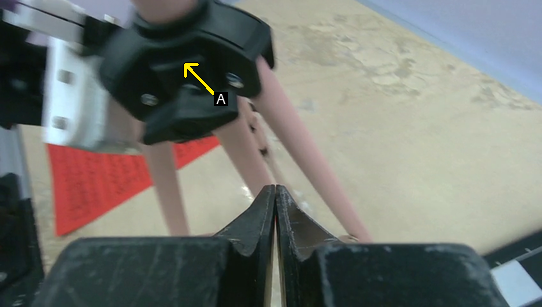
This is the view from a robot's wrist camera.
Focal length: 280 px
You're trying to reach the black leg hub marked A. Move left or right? Left
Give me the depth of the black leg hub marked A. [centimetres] Around 9.0 cm
